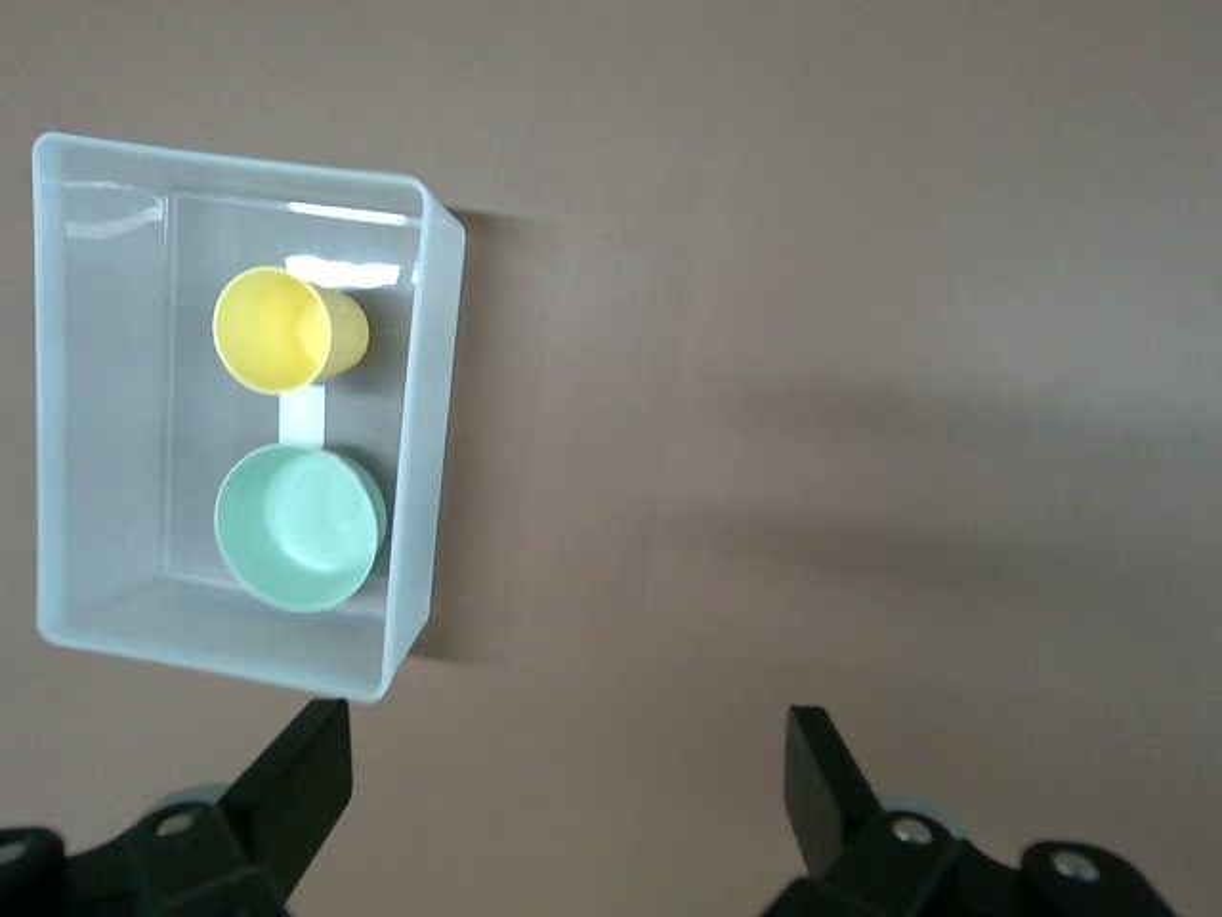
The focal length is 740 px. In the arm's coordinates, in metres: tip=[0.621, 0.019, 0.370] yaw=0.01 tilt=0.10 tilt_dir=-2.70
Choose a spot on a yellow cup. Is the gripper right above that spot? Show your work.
Yellow cup: pixel (287, 333)
Where the gripper would land: (651, 485)
Offset right in the picture ≈ -0.249 m
Offset up in the picture ≈ 0.112 m
Picture right, in the arm's axes = (cos(yaw), sin(yaw)) = (cos(0.01), sin(0.01)) = (1.000, 0.010)
Picture up, in the arm's axes = (-sin(yaw), cos(yaw)) = (-0.010, 1.000)
Move = offset right · picture right + offset up · picture up = -0.249 · (1.000, 0.010) + 0.112 · (-0.010, 1.000) = (-0.250, 0.110) m
New position = tip + move = (0.621, 0.019) + (-0.250, 0.110) = (0.371, 0.129) m
Distance to move = √((-0.250)² + 0.110²) = 0.273 m
Lined up (within 0.02 m)? 0.273 ≥ 0.02, so no
